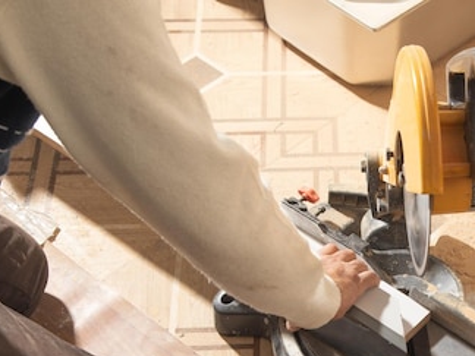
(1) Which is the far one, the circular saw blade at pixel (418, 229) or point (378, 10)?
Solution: point (378, 10)
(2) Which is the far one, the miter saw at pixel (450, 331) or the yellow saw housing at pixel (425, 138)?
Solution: miter saw
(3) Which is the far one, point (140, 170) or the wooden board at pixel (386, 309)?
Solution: wooden board at pixel (386, 309)
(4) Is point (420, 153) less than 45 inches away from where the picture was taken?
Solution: No.
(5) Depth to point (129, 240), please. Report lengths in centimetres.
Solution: 215.0
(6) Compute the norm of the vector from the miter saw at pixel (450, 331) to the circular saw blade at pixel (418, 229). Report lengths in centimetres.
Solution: 19.6
